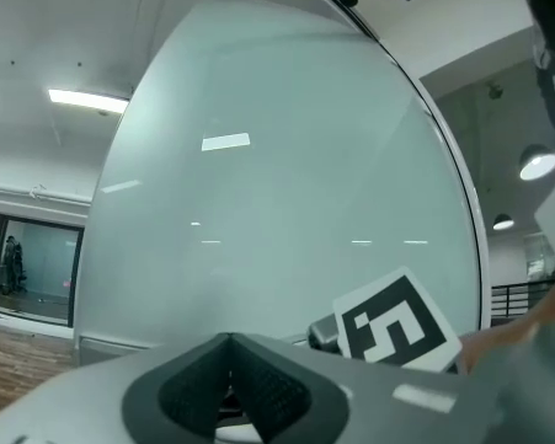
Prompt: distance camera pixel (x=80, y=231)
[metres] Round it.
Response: 1.7 m

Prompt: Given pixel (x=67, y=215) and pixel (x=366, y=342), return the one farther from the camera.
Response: pixel (x=67, y=215)

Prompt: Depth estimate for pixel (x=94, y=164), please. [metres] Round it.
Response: 1.9 m

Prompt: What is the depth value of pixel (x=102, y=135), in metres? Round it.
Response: 1.9 m

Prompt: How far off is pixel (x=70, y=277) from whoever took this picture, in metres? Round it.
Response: 1.5 m

